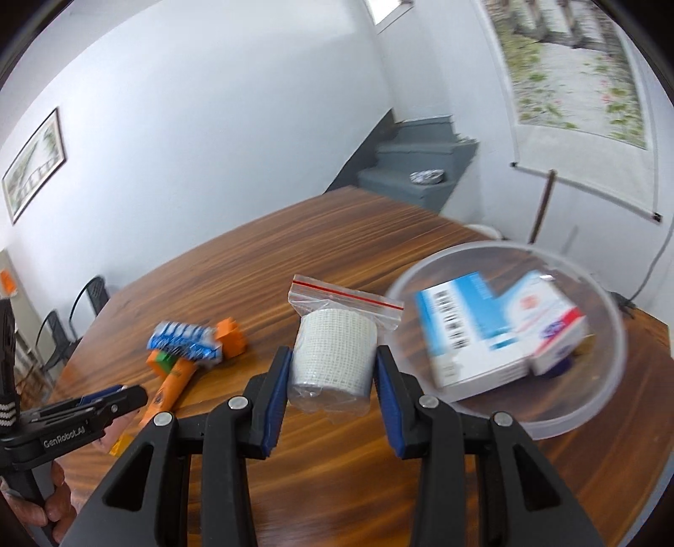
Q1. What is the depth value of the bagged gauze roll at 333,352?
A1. Roughly 4.1 in

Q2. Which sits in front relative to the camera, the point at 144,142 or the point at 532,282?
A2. The point at 532,282

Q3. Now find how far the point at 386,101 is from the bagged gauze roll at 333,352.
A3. Roughly 88.5 in

